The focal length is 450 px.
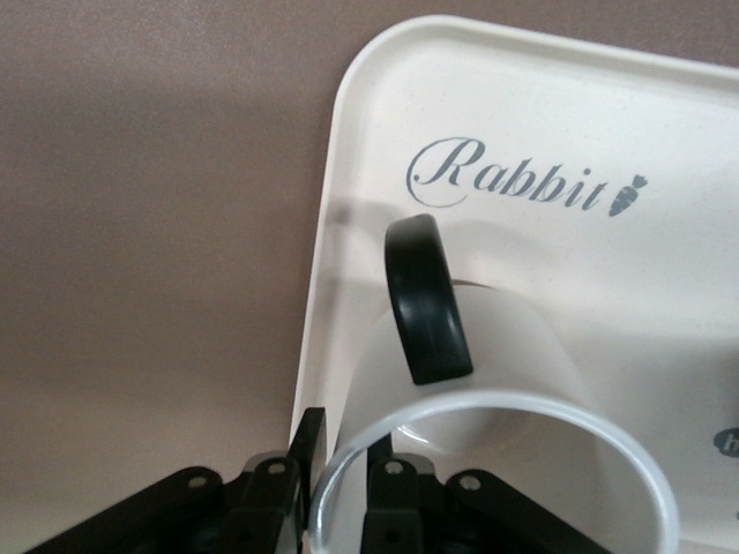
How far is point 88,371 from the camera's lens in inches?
8.48

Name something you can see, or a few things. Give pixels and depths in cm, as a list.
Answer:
- cup (507, 345): 13.6 cm

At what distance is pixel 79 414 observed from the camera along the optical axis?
0.225 m

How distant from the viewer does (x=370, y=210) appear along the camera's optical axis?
0.567 ft

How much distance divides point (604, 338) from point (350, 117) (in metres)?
0.135

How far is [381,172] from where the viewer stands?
16.8 centimetres

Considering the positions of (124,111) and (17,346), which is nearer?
(124,111)

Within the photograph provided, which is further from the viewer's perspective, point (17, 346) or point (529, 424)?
point (17, 346)

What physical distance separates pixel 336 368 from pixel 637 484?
0.386ft

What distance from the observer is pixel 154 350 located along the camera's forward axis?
0.683 ft

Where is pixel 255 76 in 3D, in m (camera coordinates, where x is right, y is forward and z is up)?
(-0.043, 0.163, 0.075)

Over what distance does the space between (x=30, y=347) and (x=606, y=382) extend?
0.267 meters

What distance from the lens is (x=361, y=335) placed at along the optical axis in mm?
191

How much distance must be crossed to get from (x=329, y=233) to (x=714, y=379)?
0.173 m

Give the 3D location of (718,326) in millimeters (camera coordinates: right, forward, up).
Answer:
(140, 180, -18)

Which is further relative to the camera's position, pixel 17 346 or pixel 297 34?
pixel 17 346

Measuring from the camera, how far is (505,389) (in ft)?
0.365

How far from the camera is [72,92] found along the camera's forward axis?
17.1 centimetres
